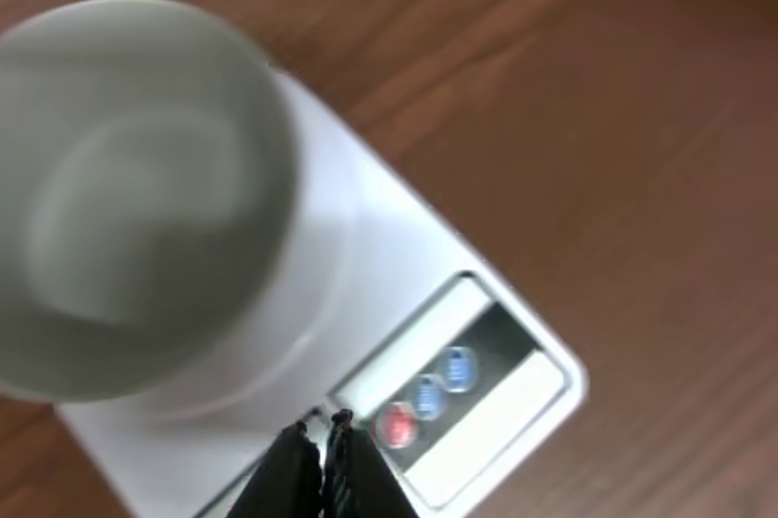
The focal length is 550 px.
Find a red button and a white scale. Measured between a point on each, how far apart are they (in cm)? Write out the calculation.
Red button: at (398, 423), depth ≈ 19.0 cm
White scale: at (339, 285), depth ≈ 19.7 cm
Difference across the image ≈ 5.2 cm
Depth difference = 19.7 - 19.0 = 0.7 cm
Total distance = √(difference across the image² + depth difference²) = √(5.2² + 0.7²) = 5.2 cm
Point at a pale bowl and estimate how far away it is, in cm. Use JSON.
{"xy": [96, 202], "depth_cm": 19.8}
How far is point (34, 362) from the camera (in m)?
0.15
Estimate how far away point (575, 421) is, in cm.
20.1
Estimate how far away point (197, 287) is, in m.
0.19
